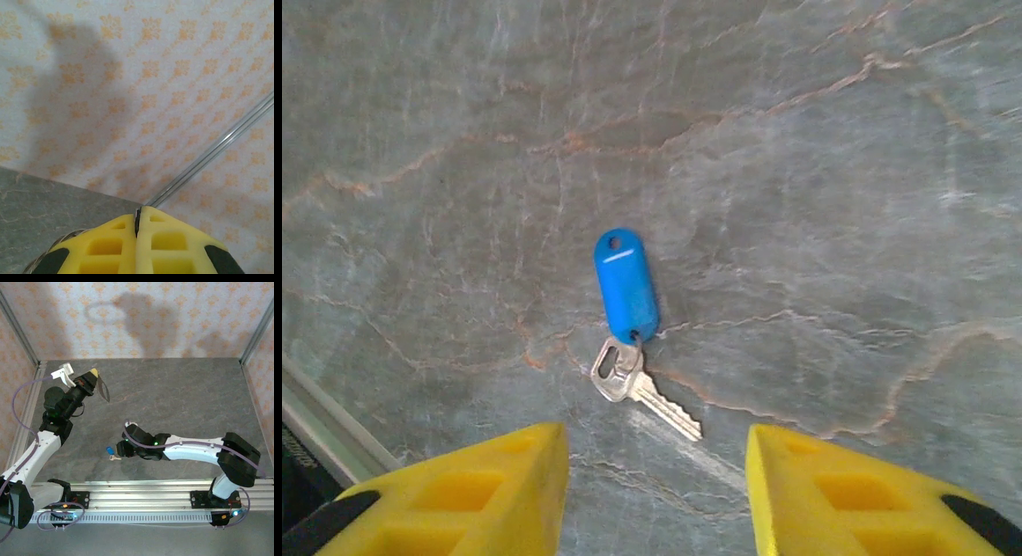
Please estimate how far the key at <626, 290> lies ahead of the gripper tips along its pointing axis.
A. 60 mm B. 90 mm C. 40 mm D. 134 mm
B
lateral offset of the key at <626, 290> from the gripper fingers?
12 mm to the left
